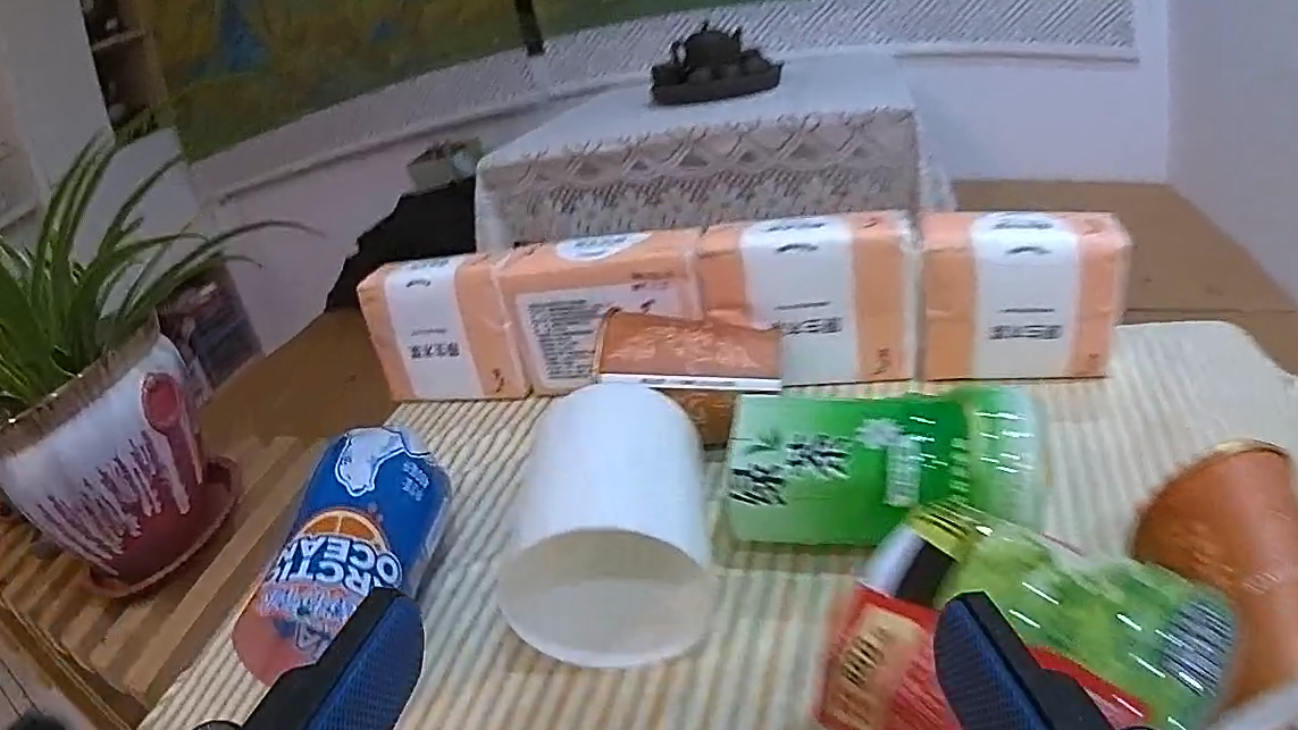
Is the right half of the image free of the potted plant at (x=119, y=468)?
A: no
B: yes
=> B: yes
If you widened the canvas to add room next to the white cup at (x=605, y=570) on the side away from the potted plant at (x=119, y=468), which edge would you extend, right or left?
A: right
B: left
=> A: right
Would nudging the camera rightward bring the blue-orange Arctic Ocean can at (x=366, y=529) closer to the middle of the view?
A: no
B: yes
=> A: no
